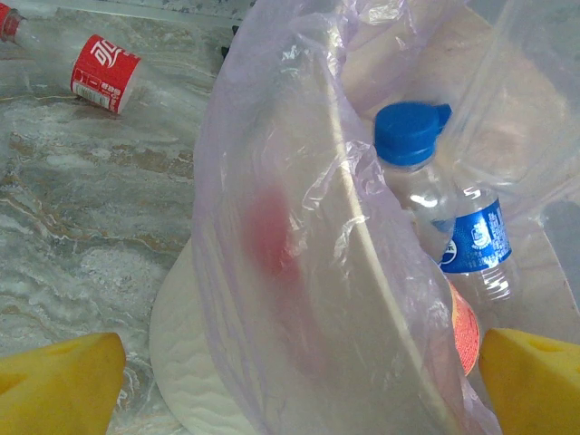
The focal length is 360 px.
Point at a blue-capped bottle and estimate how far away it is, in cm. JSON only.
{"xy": [410, 126], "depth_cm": 16.4}
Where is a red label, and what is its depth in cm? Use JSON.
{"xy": [103, 70], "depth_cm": 33.5}
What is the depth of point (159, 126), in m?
0.41
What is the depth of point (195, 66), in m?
0.48
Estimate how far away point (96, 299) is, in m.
0.31
